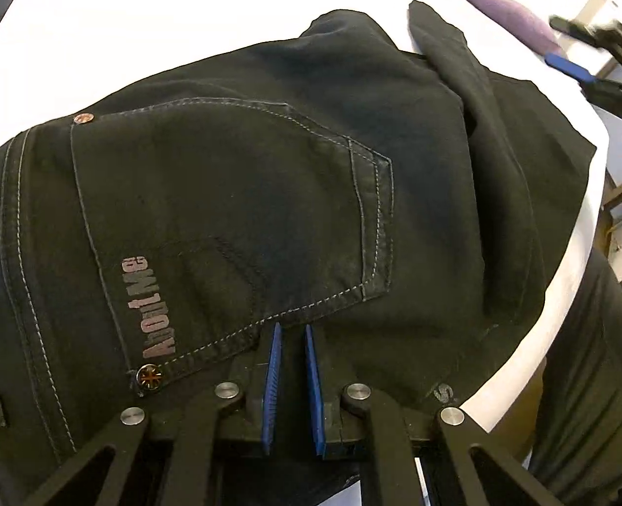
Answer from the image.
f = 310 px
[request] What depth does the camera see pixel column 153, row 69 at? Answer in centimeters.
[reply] 20
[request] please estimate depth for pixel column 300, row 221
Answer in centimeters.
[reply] 16
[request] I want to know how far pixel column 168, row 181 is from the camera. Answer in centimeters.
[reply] 14
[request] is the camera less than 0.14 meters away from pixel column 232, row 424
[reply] Yes
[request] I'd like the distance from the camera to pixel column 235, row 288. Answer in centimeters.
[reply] 14
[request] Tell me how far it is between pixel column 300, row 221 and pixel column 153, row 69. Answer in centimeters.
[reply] 20
